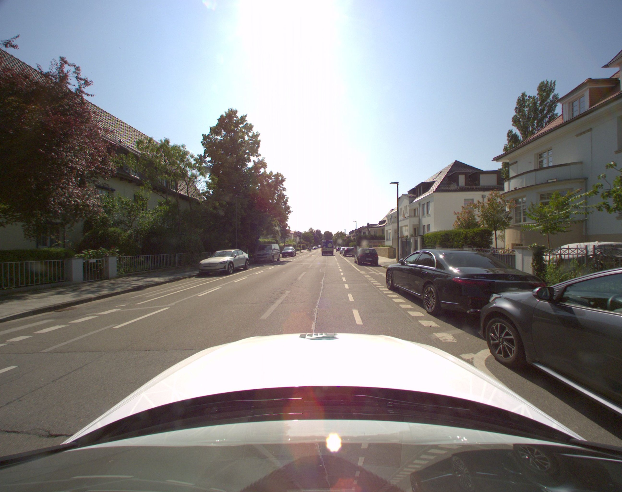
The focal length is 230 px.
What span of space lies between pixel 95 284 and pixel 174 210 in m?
9.06

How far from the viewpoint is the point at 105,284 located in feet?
31.6

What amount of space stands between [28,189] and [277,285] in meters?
8.03

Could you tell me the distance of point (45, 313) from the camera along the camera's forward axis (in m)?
6.12

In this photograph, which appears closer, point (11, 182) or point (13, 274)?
point (11, 182)

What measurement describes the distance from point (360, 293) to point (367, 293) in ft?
0.73

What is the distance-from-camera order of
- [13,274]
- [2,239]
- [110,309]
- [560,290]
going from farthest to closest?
1. [2,239]
2. [13,274]
3. [110,309]
4. [560,290]

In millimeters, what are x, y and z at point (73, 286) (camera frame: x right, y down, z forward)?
(-9528, 1617, 9181)

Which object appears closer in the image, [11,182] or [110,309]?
[110,309]

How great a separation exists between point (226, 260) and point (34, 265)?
7.28 meters

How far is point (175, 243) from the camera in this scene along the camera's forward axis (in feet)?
55.1

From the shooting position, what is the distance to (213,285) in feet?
32.0

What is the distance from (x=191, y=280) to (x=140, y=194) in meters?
10.5

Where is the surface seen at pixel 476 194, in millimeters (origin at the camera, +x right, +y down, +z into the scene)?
(19885, -6077, 28665)

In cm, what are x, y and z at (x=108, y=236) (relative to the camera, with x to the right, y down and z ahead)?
(-1208, -50, 1362)

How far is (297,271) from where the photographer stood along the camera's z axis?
46.7 feet

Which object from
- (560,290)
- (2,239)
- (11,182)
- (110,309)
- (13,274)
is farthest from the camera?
(2,239)

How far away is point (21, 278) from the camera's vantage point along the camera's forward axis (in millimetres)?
8400

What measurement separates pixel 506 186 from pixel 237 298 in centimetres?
1937

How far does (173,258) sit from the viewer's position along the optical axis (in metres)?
16.5

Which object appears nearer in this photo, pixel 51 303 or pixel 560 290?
pixel 560 290

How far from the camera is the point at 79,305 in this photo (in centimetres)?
680

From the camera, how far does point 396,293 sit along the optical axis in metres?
7.42
